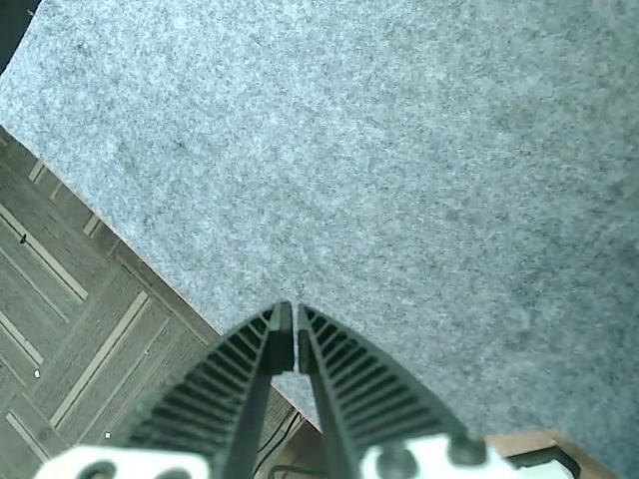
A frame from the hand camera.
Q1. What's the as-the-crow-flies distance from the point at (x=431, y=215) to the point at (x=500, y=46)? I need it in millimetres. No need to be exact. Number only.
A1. 96

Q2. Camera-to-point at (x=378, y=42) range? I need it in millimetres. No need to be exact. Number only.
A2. 260

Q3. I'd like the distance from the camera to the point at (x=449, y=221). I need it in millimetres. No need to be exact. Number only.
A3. 251

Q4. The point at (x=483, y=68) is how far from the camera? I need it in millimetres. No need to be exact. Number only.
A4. 244

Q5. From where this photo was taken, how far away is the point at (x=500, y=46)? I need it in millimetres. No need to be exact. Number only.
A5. 241

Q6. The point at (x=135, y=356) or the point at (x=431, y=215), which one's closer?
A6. point at (x=431, y=215)

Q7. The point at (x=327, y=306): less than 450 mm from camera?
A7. Yes.

